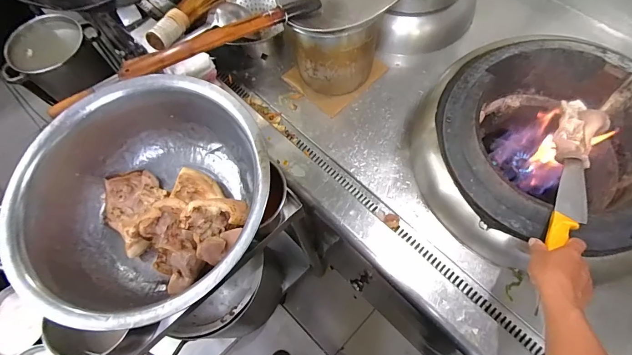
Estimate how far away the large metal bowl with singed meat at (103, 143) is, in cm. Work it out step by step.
Endpoints: (1, 202), (266, 202)
Actual size ≈ 41.9 cm
Size in pixels = 266 - 1 = 265 px
Focal length ≈ 340 px
Depth = focal length * actual size / size in pixels = 340 * 41.9 / 265 = 53.8 cm
